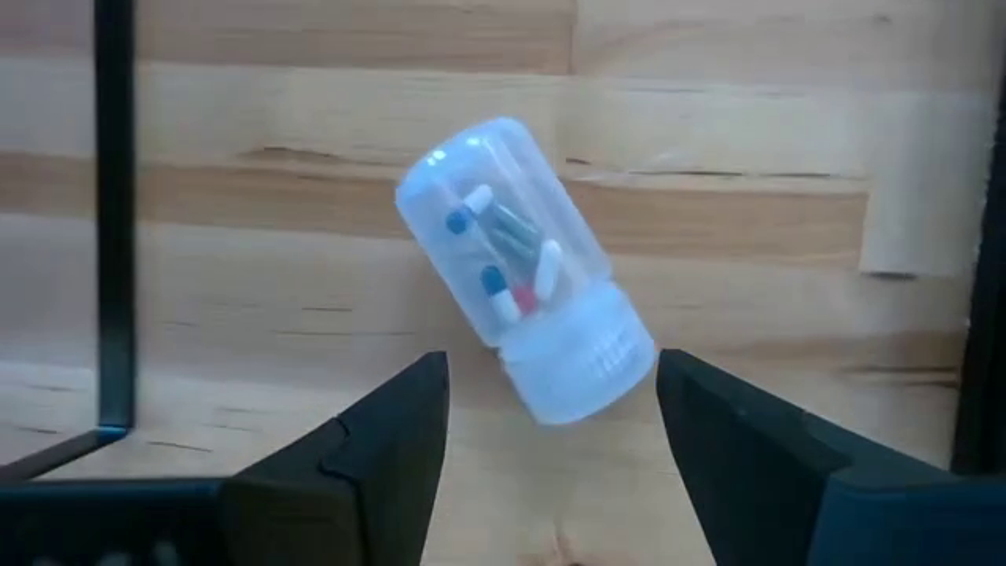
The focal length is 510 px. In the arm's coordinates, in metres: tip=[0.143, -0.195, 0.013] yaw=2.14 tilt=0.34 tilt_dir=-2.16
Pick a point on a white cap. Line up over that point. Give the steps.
White cap: pixel (577, 354)
Where the gripper would land: (562, 370)
Error right in the picture ≈ 0.004 m
Error up in the picture ≈ 0.004 m
Picture right, in the arm's axes = (cos(yaw), sin(yaw)) = (cos(2.14), sin(2.14)) = (-0.539, 0.842)
Picture up, in the arm's axes = (-sin(yaw), cos(yaw)) = (-0.842, -0.539)
Move = error right · picture right + error up · picture up = 0.004 · (-0.539, 0.842) + 0.004 · (-0.842, -0.539) = (-0.006, 0.001) m
Goal = tip + move = (0.143, -0.195) + (-0.006, 0.001) = (0.137, -0.194) m
Distance to move = √((-0.006)² + 0.001²) = 0.006 m
Lined up already (within 0.02 m)? 0.006 < 0.02, so yes
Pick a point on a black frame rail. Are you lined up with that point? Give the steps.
Black frame rail: pixel (106, 80)
Where the gripper would land: (562, 370)
Error right in the picture ≈ -0.132 m
Error up in the picture ≈ 0.074 m
Picture right, in the arm's axes = (cos(yaw), sin(yaw)) = (cos(2.14), sin(2.14)) = (-0.539, 0.842)
Picture up, in the arm's axes = (-sin(yaw), cos(yaw)) = (-0.842, -0.539)
Move = error right · picture right + error up · picture up = -0.132 · (-0.539, 0.842) + 0.074 · (-0.842, -0.539) = (0.009, -0.151) m
Goal = tip + move = (0.143, -0.195) + (0.009, -0.151) = (0.152, -0.346) m
Distance to move = √(0.009² + (-0.151)²) = 0.151 m
Lined up (within 0.02 m)? 0.151 ≥ 0.02, so no
